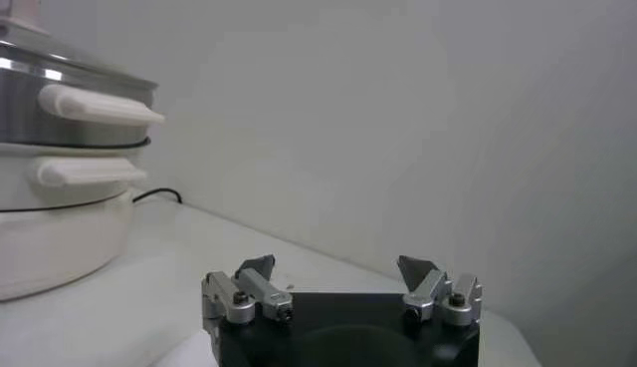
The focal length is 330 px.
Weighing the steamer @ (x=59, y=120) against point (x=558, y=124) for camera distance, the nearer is the steamer @ (x=59, y=120).
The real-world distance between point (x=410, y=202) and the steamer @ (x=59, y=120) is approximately 45.6 centimetres.
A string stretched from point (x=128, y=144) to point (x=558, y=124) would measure 56.0 centimetres.
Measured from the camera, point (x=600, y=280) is 47.2 centimetres away.
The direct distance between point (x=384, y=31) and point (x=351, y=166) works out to 21.9 centimetres.
